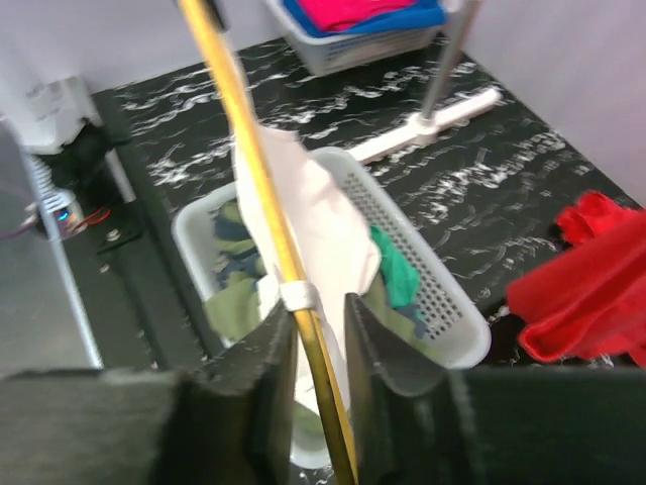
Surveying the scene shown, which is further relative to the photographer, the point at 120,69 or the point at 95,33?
the point at 120,69

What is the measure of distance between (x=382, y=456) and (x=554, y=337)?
0.433 metres

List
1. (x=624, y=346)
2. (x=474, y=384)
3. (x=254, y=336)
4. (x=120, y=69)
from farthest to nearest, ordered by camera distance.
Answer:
(x=120, y=69) > (x=624, y=346) > (x=254, y=336) > (x=474, y=384)

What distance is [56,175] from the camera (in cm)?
52.2

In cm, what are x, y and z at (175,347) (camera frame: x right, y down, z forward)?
(-20.2, 13.3, 52.3)

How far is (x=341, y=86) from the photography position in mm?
790

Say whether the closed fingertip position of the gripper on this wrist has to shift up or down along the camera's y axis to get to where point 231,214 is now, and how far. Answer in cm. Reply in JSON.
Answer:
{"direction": "up", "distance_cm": 6.1}

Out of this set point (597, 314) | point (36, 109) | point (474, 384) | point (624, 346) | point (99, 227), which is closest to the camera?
point (474, 384)

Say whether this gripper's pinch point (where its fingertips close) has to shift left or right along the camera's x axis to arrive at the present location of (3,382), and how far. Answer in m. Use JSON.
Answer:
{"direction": "left", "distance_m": 0.026}

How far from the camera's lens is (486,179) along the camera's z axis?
0.693 metres

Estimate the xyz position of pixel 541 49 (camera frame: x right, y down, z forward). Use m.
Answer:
(0.391, -0.361, 0.713)

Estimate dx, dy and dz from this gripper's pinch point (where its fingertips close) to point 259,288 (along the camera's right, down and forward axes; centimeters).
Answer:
(-6.5, 2.2, 24.6)

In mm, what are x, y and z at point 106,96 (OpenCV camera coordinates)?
(-421, -287, 747)

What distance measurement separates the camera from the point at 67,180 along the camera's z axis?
1.733 feet

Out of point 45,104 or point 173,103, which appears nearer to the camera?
point 45,104

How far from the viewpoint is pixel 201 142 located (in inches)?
27.58

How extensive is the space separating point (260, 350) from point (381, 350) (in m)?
0.027

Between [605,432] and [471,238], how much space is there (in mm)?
637

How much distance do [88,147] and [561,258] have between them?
0.582 metres

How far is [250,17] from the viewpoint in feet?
2.719

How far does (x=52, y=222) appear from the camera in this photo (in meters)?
0.604

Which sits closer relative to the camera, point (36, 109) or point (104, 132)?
point (36, 109)

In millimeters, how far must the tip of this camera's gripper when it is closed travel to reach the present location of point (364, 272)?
246

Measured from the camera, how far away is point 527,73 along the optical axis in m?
0.759

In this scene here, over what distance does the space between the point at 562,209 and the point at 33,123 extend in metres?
0.779

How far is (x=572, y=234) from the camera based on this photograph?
0.628 meters

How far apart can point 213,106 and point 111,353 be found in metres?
0.471
